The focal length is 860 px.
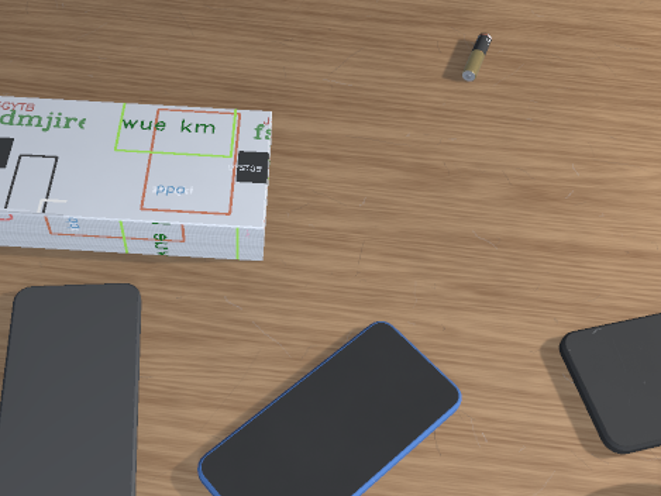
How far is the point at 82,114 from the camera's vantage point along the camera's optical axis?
21.51 inches

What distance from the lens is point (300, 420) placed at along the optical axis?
47.1cm

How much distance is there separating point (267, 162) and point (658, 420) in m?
0.270

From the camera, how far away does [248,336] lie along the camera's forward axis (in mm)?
507

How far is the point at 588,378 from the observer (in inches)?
19.72

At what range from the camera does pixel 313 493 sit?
44.8 cm

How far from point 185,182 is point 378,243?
128mm

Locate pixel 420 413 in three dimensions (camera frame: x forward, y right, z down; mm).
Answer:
(479, 49, 91)

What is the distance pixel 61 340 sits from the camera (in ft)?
1.592

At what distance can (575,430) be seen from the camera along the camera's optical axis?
0.491 meters

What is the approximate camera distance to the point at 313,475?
1.489 ft

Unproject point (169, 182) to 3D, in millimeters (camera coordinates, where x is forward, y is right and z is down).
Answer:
(521, -98, -40)

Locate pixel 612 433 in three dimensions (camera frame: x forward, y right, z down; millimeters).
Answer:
(483, 153, 101)

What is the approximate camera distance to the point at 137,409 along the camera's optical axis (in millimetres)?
468
